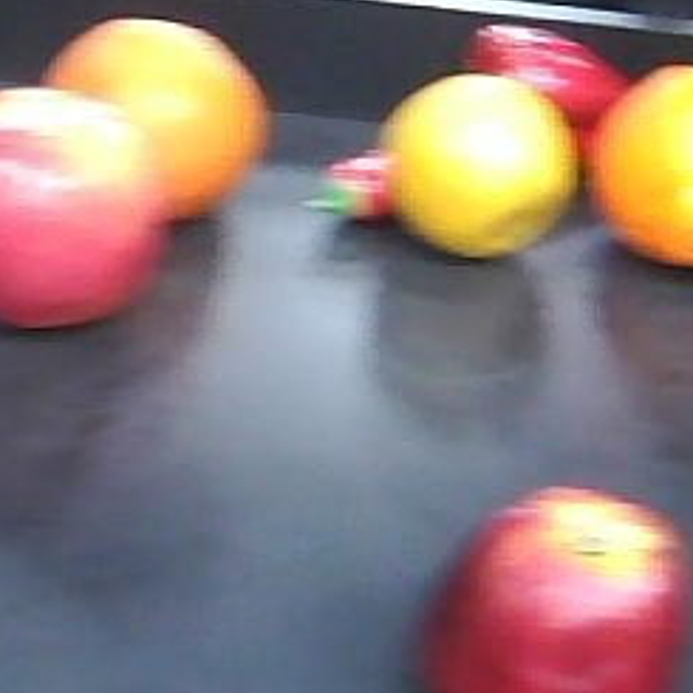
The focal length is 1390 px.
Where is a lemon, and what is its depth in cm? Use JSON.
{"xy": [479, 142], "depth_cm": 64.1}
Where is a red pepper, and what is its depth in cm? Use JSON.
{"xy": [541, 57], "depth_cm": 74.9}
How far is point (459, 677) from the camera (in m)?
0.399
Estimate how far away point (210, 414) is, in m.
0.562
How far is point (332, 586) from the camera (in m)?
0.485
